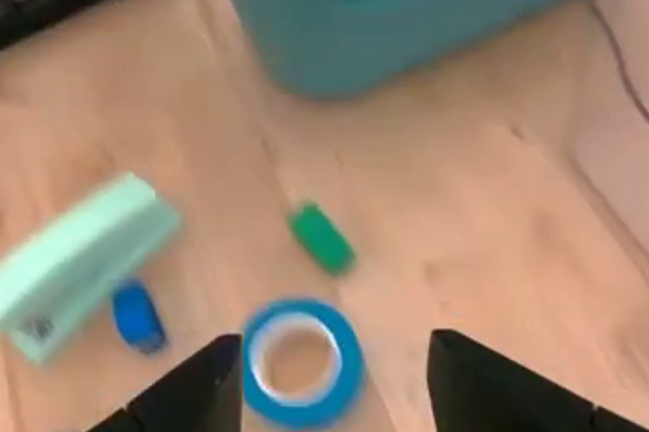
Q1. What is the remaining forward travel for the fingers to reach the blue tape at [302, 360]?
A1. 17 cm

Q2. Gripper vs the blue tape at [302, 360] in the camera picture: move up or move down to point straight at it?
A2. down

